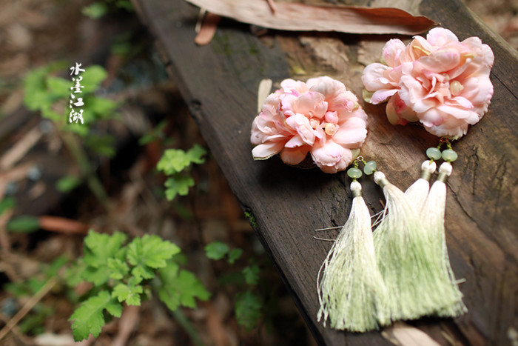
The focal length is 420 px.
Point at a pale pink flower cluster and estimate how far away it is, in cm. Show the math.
Location: (433, 82)
Endpoints: (362, 79), (492, 85)
Apparent size = √((492 − 362)² + (85 − 79)²) = 130 px
Actual size ≈ 6.4 cm
Depth = focal length × actual size ÷ apparent size = 420 × 6.4 ÷ 130 = 20.7 cm
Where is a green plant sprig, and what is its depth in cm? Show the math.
Location: (128, 278)
Endpoints: (72, 284), (193, 273)
Apparent size = √((193 − 72)² + (284 − 273)²) = 121 px
Actual size ≈ 7.0 cm
Depth = focal length × actual size ÷ apparent size = 420 × 7.0 ÷ 121 = 24.3 cm
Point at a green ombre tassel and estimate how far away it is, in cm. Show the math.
Location: (439, 242)
Endpoints: (444, 150), (451, 316)
Apparent size = √((451 − 444)² + (316 − 150)²) = 166 px
Actual size ≈ 7.8 cm
Depth = focal length × actual size ÷ apparent size = 420 × 7.8 ÷ 166 = 19.7 cm
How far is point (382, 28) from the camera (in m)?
0.27
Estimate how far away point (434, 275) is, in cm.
19.1
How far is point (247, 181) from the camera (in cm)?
24.2
